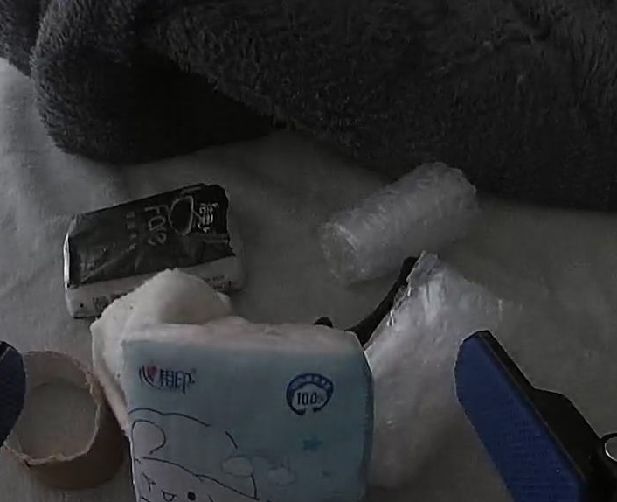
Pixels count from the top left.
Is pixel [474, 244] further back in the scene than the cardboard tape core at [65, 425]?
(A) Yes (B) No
(A)
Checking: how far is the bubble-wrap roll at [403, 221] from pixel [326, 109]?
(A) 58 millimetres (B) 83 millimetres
(A)
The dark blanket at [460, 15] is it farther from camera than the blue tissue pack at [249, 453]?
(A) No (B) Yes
(B)
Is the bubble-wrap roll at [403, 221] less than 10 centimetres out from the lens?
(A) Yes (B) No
(B)
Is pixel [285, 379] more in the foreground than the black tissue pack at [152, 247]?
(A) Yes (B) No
(A)
